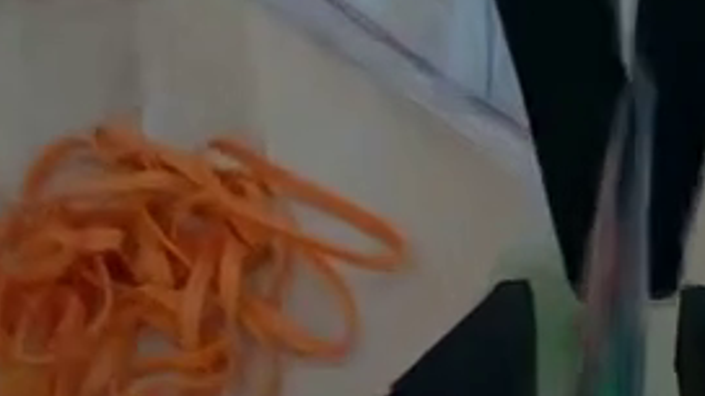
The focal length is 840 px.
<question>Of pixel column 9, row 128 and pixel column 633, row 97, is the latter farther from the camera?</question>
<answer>no</answer>
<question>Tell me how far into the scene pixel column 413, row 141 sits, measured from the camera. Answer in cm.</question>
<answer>31.8</answer>
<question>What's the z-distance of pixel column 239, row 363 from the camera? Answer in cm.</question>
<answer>28.3</answer>
